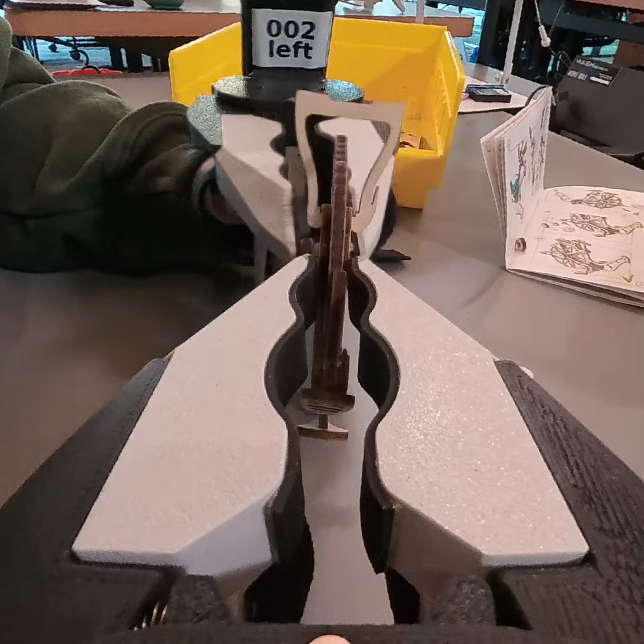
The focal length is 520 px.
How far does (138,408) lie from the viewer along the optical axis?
87mm

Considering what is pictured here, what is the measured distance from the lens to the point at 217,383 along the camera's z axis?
92mm

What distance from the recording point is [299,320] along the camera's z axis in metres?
0.106

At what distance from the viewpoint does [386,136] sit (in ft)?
0.694

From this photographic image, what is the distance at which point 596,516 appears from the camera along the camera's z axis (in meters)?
0.068
